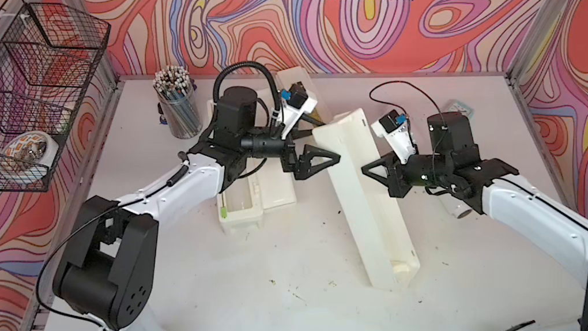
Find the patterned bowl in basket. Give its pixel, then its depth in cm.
(38, 147), 74.1 cm
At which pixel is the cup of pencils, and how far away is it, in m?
(174, 87), 0.954 m
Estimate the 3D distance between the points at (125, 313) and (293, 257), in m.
0.476
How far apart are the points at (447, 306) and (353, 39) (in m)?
0.697
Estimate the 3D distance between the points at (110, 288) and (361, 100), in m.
0.479
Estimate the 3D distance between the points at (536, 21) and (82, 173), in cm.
124.3
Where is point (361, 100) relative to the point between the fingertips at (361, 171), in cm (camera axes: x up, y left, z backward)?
13.7, 1.3, 9.3
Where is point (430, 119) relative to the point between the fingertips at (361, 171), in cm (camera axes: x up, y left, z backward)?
10.4, -9.6, 12.9
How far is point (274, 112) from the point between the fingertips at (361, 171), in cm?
23.1
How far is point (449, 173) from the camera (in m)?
0.673
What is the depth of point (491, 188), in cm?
59.6
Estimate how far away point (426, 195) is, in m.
0.758
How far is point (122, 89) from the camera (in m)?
1.218
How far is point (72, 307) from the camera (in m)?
0.484
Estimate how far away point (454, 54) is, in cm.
122.0
